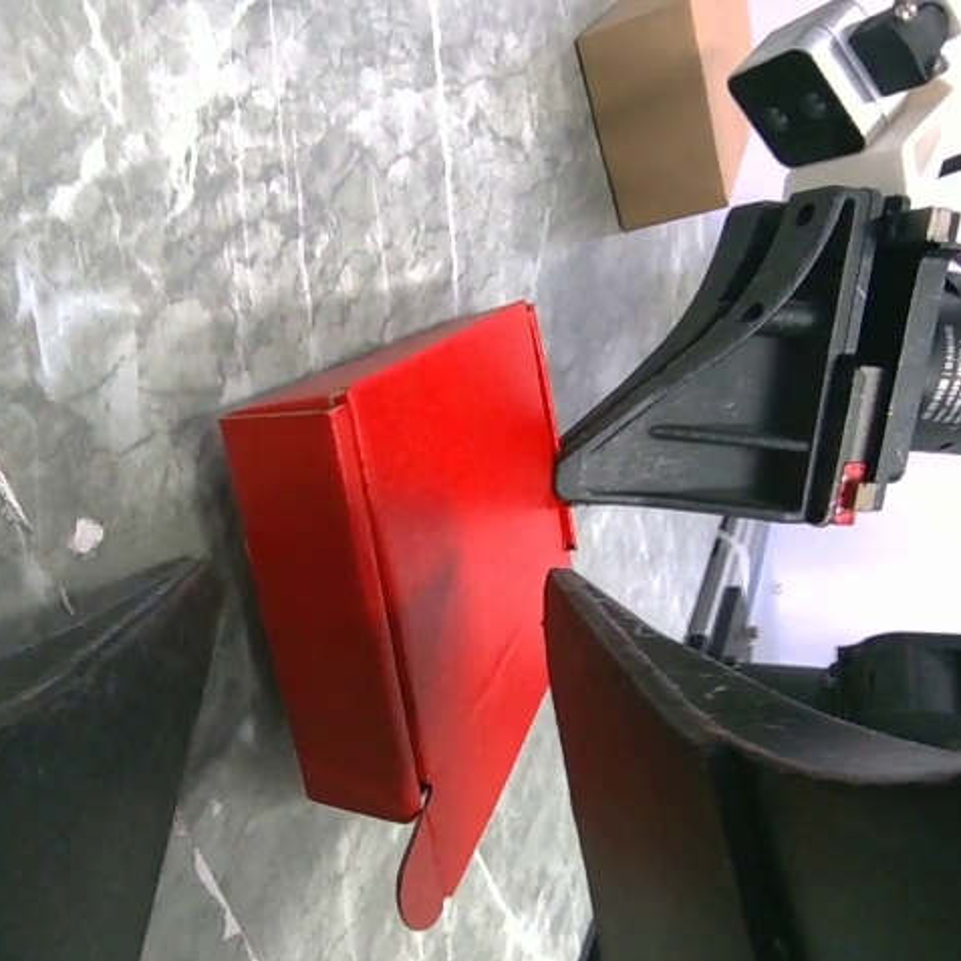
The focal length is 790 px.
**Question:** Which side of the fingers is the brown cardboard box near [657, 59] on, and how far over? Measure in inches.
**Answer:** Something like 4.4 in right.

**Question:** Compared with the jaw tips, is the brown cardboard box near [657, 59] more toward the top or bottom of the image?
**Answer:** The brown cardboard box near [657, 59] is nearer the top of the image than the jaw tips.

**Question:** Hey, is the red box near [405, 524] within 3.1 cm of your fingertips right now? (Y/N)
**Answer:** Y.

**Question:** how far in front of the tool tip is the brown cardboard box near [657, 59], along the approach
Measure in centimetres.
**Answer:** Close to 28.4 cm.

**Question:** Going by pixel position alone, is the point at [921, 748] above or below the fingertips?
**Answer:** In the photo, the point at [921, 748] is below the fingertips.

